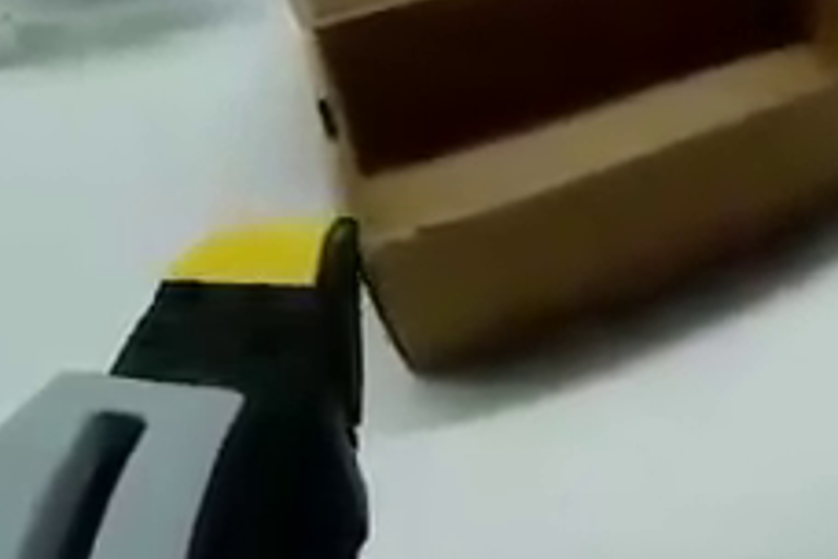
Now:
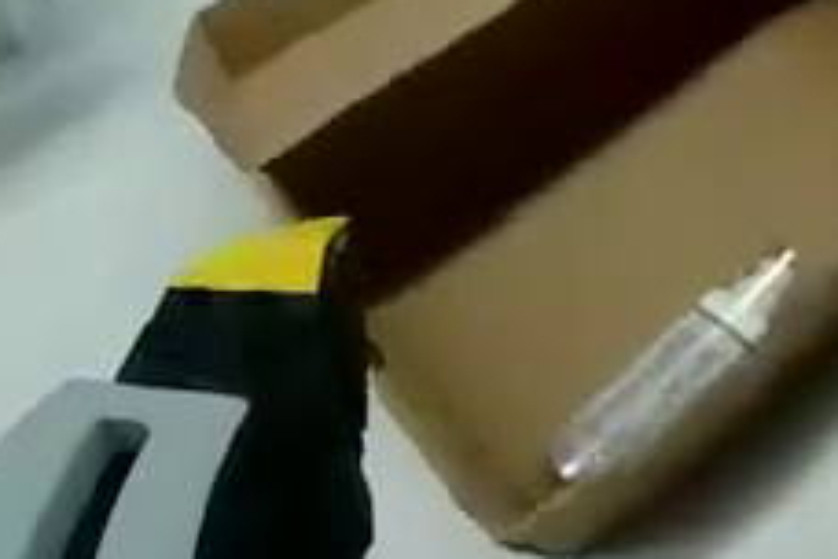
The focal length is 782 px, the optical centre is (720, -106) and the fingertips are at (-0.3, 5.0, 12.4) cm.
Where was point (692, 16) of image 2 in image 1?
[673, 32]
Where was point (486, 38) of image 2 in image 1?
out of view
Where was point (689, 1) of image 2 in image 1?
[671, 18]
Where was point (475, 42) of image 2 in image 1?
out of view
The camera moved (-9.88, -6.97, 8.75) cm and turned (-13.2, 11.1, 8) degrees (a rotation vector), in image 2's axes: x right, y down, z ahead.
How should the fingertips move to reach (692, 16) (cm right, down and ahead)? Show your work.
Match in image 1: (673, 32)
Lens distortion: small
Corrected for the turn = (673, 32) rotated by (13.2, -11.1, -8) degrees = (526, -132)
Shift in x = 526 - 692 = -166 px
Pixels from centre = 526 - 720 = -194 px
Depth = (focal length * move right - pixels from centre * move ahead) / shift = (782 * (-9.88) - (-194) * 8.75) / (-166) = (-7726.16 - (-1697.5)) / (-166) = -6028.66 / (-166) = 36.3 cm
Right of the camera = (x - centre x) * depth / focal length = (692 - 720) * 36.3 / 782 = -1.3 cm
Down from the camera = (y - centre y) * depth / focal length = (16 - (-106)) * 36.3 / 782 = 5.7 cm
From the fingertips = (right, down, depth) - fingertips = (-1.3, 5.7, 36.3) - (-0.3, 5.0, 12.4) = (-1.0, 0.7, 23.9) cm
Between the fingers? no
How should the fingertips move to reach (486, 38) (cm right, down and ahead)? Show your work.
Match in image 1: out of view, so can't triangulate
Depth by eye: about 27.8 cm
Right of the camera: about -8.7 cm
Down from the camera: about 5.4 cm
From the fingertips = (right, down, depth) - fingertips = (-8.7, 5.4, 27.8) - (-0.3, 5.0, 12.4) = (-8.4, 0.4, 15.4) cm
Between the fingers? no
